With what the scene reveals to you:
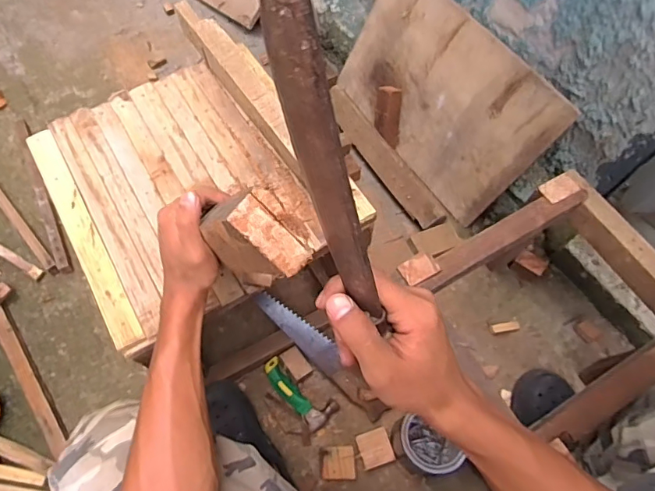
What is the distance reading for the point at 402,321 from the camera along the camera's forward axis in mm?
321

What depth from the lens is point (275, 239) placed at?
12.08 inches

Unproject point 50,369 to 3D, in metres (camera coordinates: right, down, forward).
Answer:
(-0.566, 0.254, 0.935)

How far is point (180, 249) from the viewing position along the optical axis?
1.400 ft

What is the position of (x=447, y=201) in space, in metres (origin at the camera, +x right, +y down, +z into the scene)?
(0.279, -0.104, 1.160)

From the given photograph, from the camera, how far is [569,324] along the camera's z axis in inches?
41.67

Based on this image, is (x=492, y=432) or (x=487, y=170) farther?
(x=487, y=170)

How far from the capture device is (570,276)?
1.090 m

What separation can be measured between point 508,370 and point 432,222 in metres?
0.339

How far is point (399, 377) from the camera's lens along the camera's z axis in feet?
1.039

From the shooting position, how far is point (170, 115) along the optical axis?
722mm

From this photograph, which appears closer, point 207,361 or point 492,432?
point 492,432

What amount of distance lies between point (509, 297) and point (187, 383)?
82.4cm

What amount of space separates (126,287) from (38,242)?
0.570m

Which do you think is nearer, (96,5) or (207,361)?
(207,361)

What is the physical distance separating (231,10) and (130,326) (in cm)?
102.9

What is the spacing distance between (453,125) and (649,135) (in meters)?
0.362

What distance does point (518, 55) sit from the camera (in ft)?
3.126

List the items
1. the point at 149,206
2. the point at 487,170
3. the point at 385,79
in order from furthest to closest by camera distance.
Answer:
the point at 385,79 → the point at 487,170 → the point at 149,206

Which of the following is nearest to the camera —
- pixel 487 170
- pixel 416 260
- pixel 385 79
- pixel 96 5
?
pixel 416 260

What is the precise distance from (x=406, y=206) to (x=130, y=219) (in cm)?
64.5

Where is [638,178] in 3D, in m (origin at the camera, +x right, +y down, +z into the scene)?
(0.560, -0.123, 0.922)

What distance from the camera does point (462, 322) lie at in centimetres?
104.7
